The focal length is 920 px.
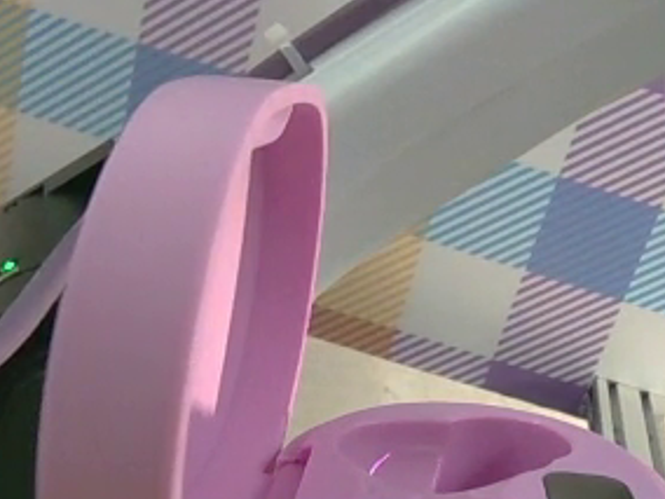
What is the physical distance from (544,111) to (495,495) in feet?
0.626

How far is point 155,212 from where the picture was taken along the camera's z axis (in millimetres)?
66

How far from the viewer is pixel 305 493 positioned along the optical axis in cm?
8.7

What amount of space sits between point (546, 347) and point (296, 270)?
705 mm

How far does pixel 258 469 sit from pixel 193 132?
0.131 ft

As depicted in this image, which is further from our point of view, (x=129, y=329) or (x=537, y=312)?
(x=537, y=312)

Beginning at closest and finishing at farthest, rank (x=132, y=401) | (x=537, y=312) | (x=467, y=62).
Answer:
1. (x=132, y=401)
2. (x=467, y=62)
3. (x=537, y=312)

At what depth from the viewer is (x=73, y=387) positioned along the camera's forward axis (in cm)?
6.4

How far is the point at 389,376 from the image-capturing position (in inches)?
27.85

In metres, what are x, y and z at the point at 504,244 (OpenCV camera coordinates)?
(0.143, -0.004, 0.753)

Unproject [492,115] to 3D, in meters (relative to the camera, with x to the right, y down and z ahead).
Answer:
(0.046, -0.038, 0.257)

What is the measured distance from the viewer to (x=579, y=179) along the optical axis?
2.357 ft

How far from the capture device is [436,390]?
705mm

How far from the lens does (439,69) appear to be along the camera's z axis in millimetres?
247

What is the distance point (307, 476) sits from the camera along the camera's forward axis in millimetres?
90

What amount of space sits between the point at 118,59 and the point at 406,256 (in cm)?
27.9

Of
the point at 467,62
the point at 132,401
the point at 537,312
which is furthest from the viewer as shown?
the point at 537,312

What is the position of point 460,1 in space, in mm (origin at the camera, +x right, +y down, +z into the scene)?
(35, -68, 247)

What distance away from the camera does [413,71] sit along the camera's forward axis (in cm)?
24.6

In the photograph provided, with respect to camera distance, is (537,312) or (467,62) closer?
(467,62)

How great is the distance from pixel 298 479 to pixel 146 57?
27.68 inches
